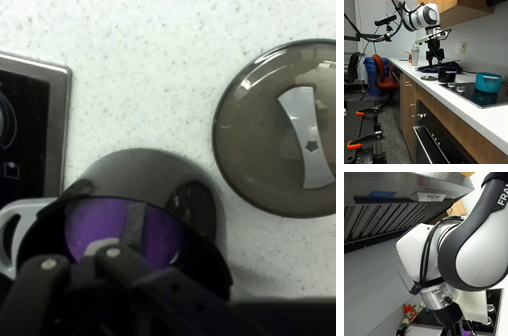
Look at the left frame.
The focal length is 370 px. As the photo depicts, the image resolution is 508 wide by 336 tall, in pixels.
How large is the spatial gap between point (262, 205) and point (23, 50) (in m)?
0.182

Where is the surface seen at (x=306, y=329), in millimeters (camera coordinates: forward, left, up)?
(85, -32, -38)

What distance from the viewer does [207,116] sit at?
230mm

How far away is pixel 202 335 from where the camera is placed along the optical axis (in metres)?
0.075

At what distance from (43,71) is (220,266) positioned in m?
0.157

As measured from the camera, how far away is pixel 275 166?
22.8cm

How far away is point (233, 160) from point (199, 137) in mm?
26

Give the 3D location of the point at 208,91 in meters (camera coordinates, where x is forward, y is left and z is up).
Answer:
(0.223, -0.025, 0.046)

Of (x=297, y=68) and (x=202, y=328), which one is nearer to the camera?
(x=202, y=328)

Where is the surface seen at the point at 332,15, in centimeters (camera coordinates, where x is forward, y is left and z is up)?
(19.7, -8.9, 8.2)

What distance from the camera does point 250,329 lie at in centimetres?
7.5

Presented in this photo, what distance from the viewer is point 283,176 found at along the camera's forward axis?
0.230m

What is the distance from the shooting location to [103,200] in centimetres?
20.1

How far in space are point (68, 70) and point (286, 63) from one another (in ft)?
0.428

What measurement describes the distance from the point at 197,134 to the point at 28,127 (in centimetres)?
11.2

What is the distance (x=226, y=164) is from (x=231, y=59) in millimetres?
65

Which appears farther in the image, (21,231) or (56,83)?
(56,83)

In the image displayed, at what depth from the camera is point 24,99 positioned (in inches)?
9.42

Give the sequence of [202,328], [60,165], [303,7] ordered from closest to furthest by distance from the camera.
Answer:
1. [202,328]
2. [303,7]
3. [60,165]

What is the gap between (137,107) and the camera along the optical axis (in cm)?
23.4

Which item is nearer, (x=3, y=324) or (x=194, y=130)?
(x=3, y=324)

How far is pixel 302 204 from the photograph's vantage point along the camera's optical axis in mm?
235

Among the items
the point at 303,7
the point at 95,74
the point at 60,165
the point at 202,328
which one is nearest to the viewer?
the point at 202,328
